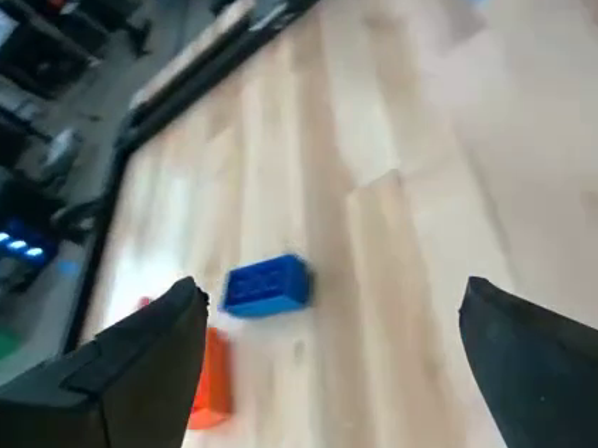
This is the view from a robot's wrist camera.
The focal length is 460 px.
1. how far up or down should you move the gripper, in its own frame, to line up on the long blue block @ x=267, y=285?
down 3.6 inches
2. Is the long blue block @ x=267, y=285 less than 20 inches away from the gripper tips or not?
yes
